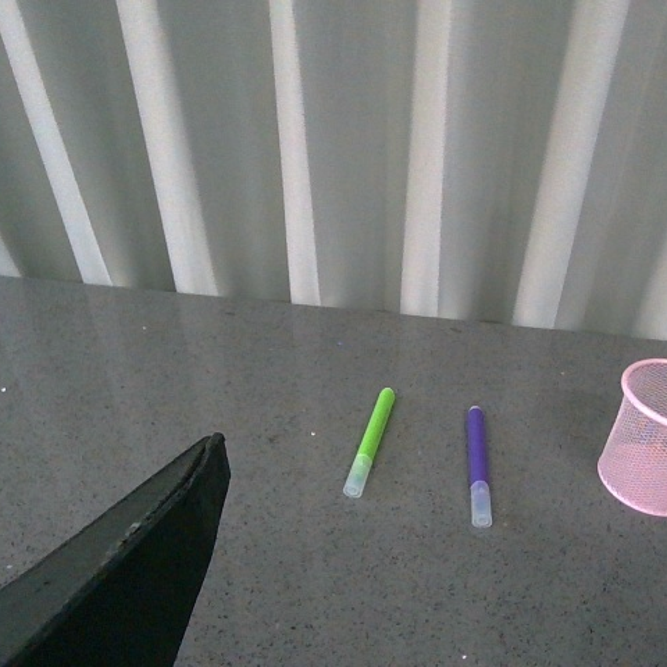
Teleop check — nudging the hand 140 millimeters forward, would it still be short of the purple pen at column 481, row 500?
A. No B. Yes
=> B.
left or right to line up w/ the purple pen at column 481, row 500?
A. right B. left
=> A.
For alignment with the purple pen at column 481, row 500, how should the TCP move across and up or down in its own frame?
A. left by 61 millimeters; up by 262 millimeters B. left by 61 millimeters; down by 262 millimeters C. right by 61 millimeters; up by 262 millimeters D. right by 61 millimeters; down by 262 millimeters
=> D.
